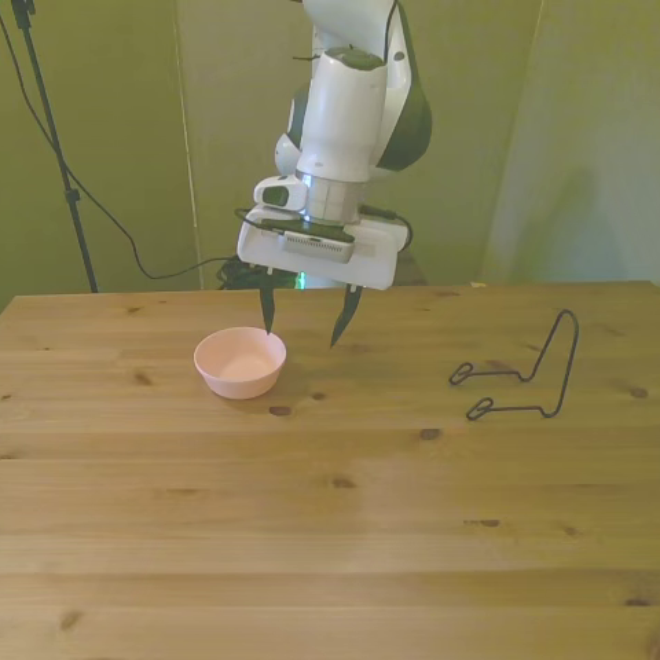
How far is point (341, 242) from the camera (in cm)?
65.8
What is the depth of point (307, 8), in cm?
76.5
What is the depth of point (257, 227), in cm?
67.0
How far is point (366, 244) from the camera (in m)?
0.652
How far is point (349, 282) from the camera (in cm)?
68.1
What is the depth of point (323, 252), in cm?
66.5
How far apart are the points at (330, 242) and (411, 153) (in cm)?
15.3
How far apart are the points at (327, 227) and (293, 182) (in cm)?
6.6
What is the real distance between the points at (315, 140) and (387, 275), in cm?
18.0
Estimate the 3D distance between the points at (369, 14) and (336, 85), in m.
0.240
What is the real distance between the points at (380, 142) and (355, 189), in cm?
9.8
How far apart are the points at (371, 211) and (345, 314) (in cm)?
13.4
